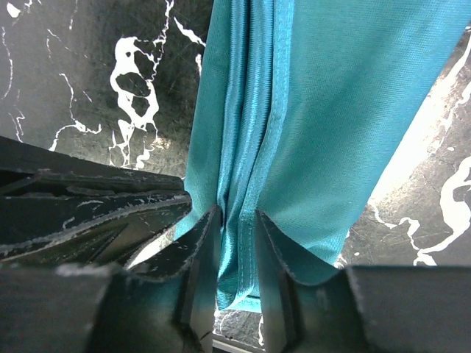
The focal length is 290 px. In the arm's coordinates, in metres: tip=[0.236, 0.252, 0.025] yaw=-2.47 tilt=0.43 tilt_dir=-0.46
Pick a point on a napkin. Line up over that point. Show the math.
Napkin: pixel (331, 110)
Spot straight below the gripper: (235, 217)
Error right in the image ≈ 0.040 m
Error up in the image ≈ 0.057 m
Image right, in the arm's axes = (cos(yaw), sin(yaw)) = (cos(-2.47), sin(-2.47)) = (-0.783, -0.622)
Image up, in the arm's axes = (-sin(yaw), cos(yaw)) = (0.622, -0.783)
Move = error right × image right + error up × image up = 0.040 × (-0.783, -0.622) + 0.057 × (0.622, -0.783) = (0.004, -0.070) m
Goal = tip + move = (0.236, 0.252) + (0.004, -0.070) = (0.240, 0.182) m
Distance to move = √(0.004² + (-0.070)²) = 0.070 m
Lined up before the move (within 0.02 m)? 0.070 ≥ 0.02, so no
